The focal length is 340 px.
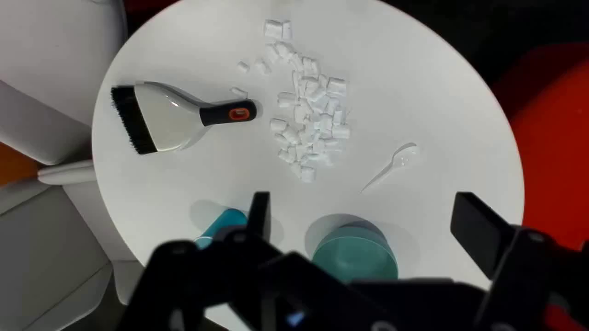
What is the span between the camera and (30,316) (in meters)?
0.888

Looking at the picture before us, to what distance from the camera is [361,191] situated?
65.4cm

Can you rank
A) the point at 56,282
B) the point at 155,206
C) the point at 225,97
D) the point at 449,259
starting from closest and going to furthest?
1. the point at 225,97
2. the point at 449,259
3. the point at 155,206
4. the point at 56,282

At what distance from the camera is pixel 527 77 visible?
89.9cm

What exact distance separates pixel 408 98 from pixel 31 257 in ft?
3.370

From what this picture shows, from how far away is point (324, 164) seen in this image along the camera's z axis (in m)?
0.641

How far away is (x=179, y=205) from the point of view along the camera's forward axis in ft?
2.494

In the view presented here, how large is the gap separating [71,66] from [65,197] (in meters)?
0.434

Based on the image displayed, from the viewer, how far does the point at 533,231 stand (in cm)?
11.8

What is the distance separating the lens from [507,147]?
1.830ft

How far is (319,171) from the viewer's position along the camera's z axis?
0.651 m

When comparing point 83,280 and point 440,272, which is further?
point 83,280

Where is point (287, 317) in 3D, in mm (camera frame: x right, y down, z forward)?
(-3, 46, 103)

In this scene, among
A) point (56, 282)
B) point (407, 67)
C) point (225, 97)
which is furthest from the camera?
point (56, 282)

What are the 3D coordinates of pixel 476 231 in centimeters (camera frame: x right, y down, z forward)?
(7.3, 2.6, 13.8)

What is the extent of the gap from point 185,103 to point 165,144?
0.097 metres

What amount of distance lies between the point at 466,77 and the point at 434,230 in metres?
0.298

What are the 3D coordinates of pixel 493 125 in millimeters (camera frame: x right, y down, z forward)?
(317, -67, 546)

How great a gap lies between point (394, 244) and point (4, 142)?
946 mm

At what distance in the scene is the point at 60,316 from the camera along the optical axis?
93.5cm

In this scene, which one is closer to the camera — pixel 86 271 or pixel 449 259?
pixel 449 259

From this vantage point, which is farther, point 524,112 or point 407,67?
point 524,112

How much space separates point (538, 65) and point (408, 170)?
61.0 cm
